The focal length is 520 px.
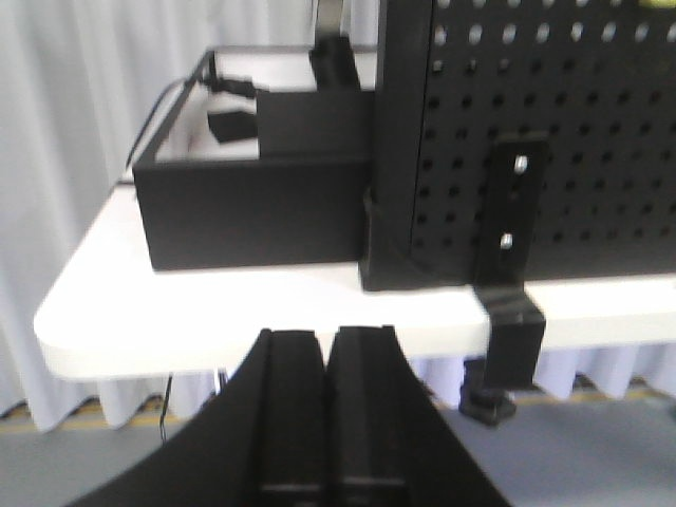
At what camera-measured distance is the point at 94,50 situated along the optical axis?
92.7 centimetres

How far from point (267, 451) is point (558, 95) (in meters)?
0.242

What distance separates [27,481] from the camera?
1.145 m

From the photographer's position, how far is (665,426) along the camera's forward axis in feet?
4.199

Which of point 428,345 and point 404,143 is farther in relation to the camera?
point 428,345

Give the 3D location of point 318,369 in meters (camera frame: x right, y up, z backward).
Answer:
(-0.001, -0.025, -0.096)

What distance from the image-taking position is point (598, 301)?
0.303 m

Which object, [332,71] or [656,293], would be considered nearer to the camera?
[656,293]

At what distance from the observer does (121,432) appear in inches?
49.70

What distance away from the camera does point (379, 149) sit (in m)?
0.264

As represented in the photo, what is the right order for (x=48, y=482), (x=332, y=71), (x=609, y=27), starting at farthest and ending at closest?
(x=48, y=482) → (x=332, y=71) → (x=609, y=27)

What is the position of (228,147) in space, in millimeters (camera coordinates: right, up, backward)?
(-87, 77, -476)

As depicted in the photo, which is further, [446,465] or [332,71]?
[332,71]

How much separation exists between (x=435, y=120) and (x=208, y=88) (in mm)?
279

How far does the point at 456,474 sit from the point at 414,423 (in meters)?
0.013

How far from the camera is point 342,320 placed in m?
0.287

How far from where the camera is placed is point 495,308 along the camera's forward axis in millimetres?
290

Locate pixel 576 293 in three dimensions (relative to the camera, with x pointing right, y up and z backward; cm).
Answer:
(14.9, -3.6, -30.9)

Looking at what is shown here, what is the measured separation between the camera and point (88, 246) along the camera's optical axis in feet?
1.164

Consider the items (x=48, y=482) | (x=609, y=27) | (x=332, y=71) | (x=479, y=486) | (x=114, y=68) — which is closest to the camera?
(x=479, y=486)

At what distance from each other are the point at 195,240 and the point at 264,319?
0.221 feet

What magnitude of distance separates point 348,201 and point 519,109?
0.106 m

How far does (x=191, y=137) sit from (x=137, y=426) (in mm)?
1042
